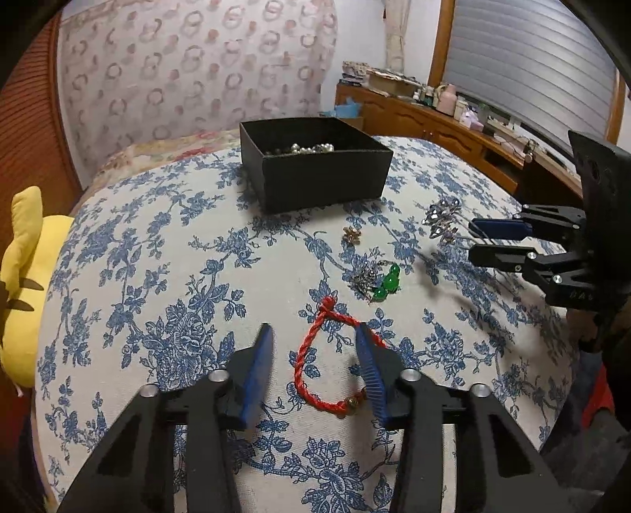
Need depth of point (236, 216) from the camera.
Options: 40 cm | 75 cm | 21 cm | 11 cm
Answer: 21 cm
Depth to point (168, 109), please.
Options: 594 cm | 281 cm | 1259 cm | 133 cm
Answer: 133 cm
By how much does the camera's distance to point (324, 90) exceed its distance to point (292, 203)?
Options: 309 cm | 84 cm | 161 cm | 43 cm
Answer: 161 cm
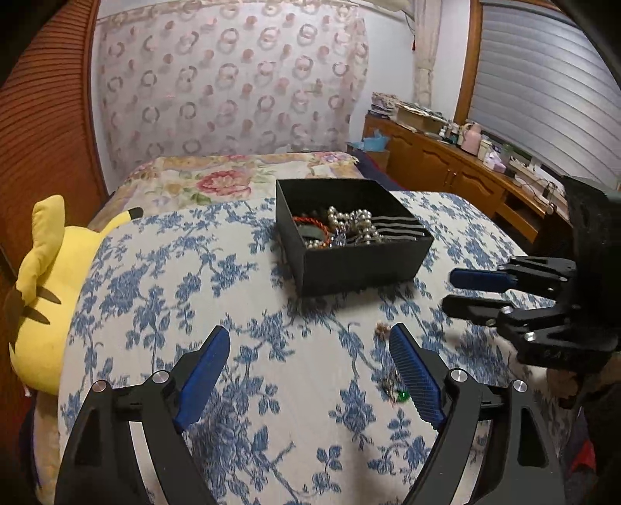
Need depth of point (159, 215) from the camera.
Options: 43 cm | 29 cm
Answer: 29 cm
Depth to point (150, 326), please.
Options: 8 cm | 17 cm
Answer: 17 cm
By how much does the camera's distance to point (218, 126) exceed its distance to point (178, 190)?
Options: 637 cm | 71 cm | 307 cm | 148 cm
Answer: 71 cm
